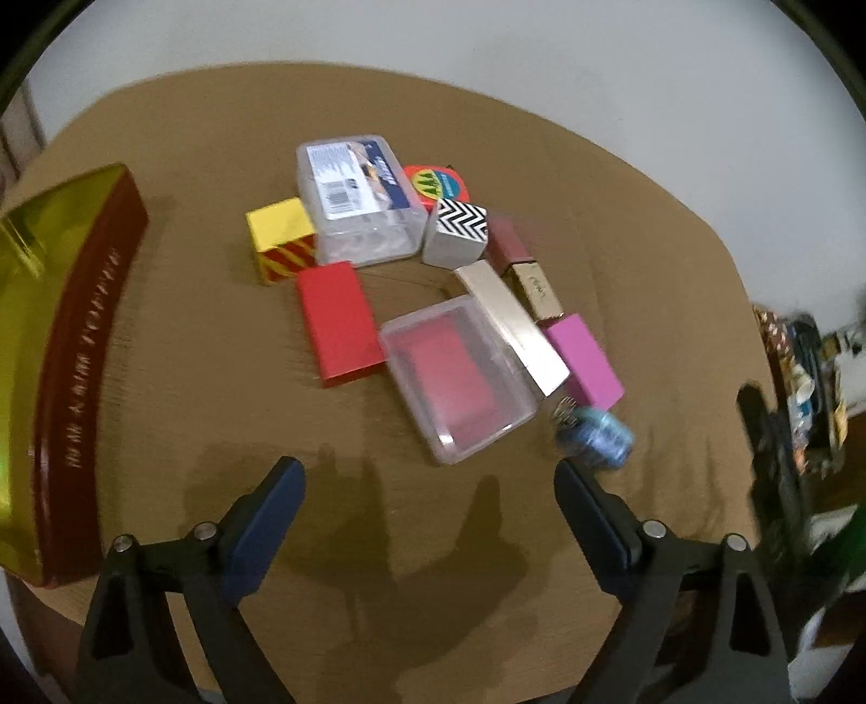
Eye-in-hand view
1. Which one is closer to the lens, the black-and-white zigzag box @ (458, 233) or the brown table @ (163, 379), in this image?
brown table
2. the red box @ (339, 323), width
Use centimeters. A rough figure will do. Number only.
3
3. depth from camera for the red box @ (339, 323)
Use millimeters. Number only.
149
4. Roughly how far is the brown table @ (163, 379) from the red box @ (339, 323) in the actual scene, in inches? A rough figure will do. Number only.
4
